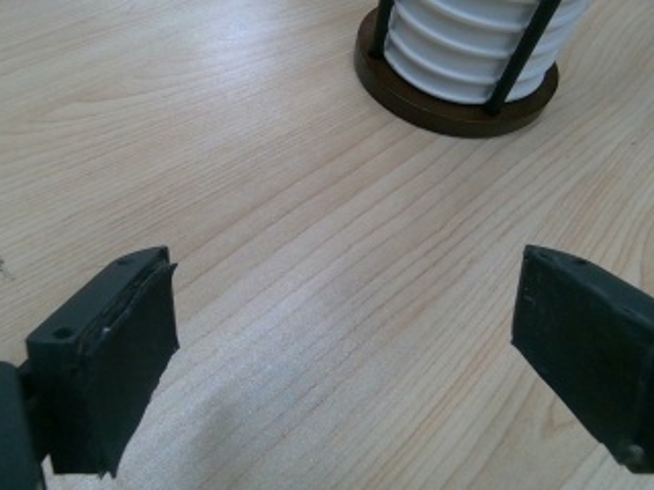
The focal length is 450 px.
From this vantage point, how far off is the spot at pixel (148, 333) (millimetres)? 82 mm
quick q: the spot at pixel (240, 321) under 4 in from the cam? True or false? false
